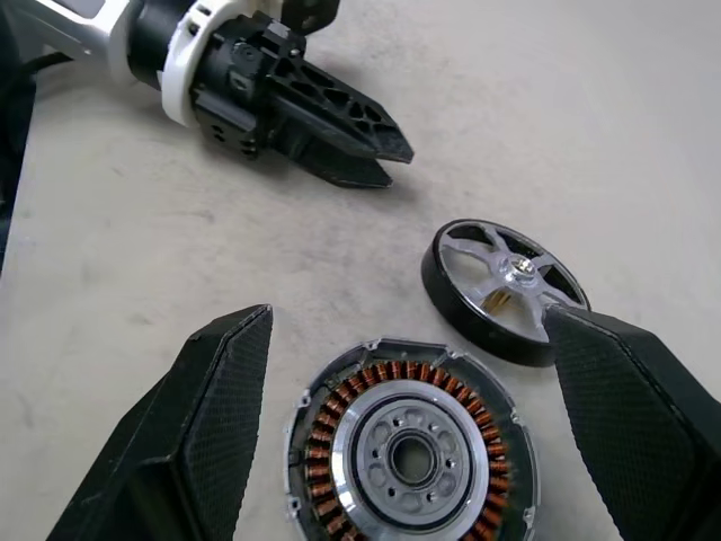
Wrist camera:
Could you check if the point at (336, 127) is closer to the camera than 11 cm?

no

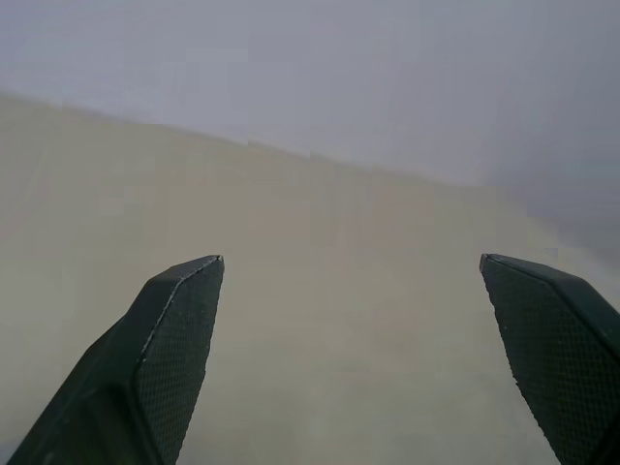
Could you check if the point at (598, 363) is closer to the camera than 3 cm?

no

